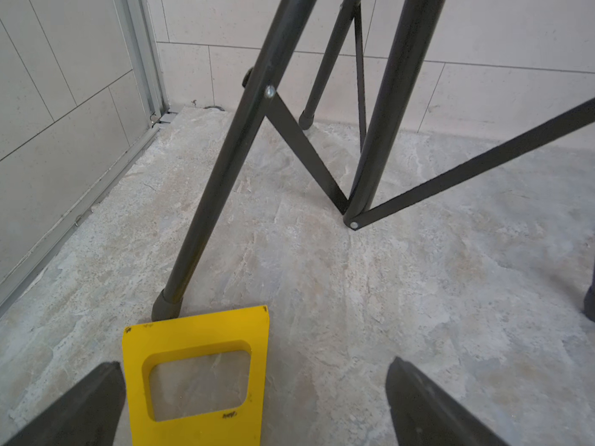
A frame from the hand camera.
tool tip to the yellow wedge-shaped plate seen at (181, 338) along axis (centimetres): 6.4
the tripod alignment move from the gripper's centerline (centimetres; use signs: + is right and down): (8.2, -10.0)
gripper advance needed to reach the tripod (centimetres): 11.1
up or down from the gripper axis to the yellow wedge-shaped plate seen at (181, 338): down
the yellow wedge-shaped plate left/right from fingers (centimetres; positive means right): -4.7
